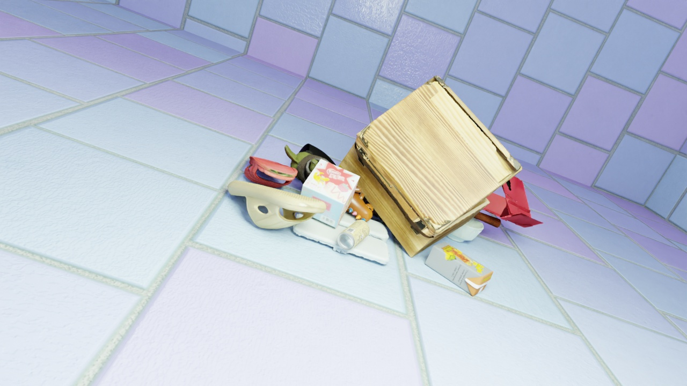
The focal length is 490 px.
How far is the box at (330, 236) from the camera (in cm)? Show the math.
Opposite edges: (292, 227), (388, 254)
Physical span ≈ 21.2 cm
Span in pixels = √((388 − 292)² + (254 − 227)²) = 100 px
Distance = focal length × physical span ÷ span in pixels = 490 × 21.2 ÷ 100 = 103.9 cm
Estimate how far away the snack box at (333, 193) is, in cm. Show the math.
Opposite edges: (339, 166), (314, 219)
Physical span ≈ 11.8 cm
Span in pixels = √((339 − 314)² + (219 − 166)²) = 59 px
Distance = focal length × physical span ÷ span in pixels = 490 × 11.8 ÷ 59 = 98.0 cm
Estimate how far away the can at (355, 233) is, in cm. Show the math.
Opposite edges: (338, 247), (367, 223)
Physical span ≈ 7.4 cm
Span in pixels = √((367 − 338)² + (247 − 223)²) = 38 px
Distance = focal length × physical span ÷ span in pixels = 490 × 7.4 ÷ 38 = 95.4 cm
